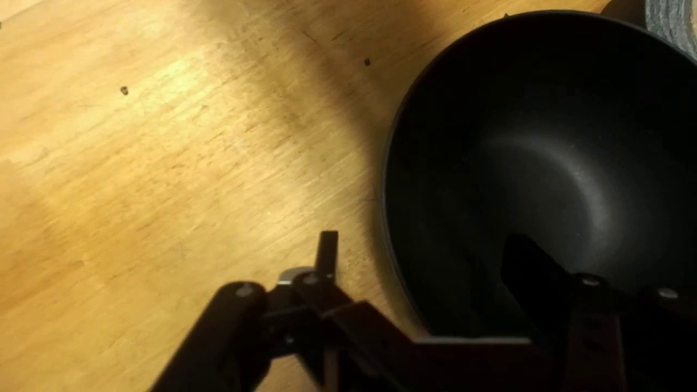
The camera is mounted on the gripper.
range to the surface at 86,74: 23 centimeters
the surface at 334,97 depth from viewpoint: 24 centimeters
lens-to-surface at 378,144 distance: 23 centimeters
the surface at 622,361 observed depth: 8 centimeters
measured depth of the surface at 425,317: 16 centimeters
